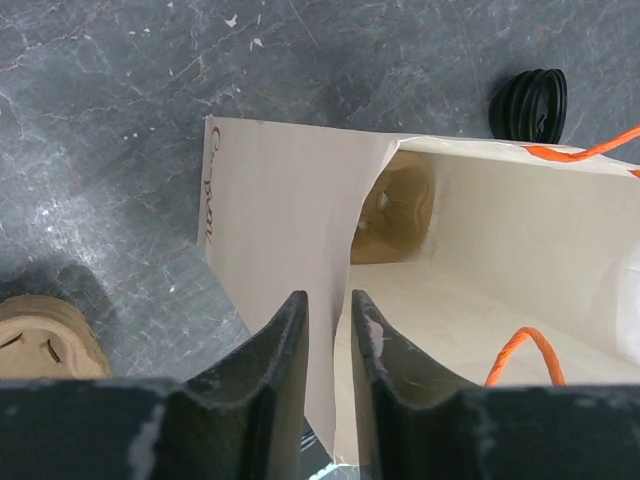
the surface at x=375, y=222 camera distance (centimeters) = 40.8
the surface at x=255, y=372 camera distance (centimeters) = 7.8
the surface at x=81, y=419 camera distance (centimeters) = 3.2
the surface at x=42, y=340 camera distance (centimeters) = 31.8
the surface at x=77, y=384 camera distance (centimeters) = 3.4
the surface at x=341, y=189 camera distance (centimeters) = 14.5
